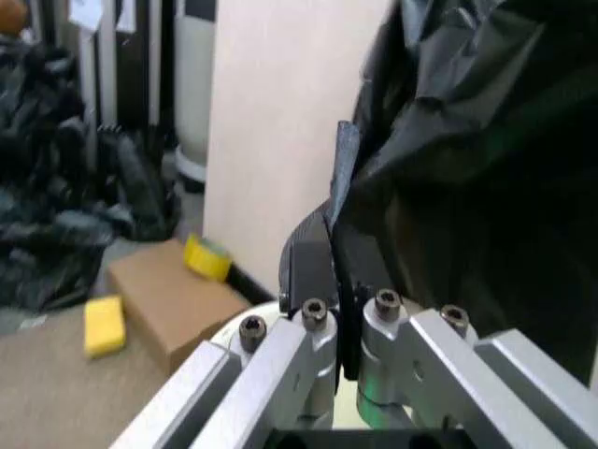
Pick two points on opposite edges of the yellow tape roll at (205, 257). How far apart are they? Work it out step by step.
True size: about 11.3 cm
Edges: (185, 247), (228, 269)
Size in the image = sqrt((228 - 185)^2 + (269 - 247)^2) = 48 px
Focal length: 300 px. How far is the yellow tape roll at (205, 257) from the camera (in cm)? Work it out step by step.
Depth = focal length * true size / size in the image = 300 * 11.3 / 48 = 70.6 cm
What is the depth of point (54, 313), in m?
0.624
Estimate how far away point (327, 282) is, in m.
0.100
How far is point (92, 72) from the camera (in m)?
0.961
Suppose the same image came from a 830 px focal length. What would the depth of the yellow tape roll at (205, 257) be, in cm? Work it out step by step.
Depth = focal length * true size / size in the image = 830 * 11.3 / 48 = 195.4 cm
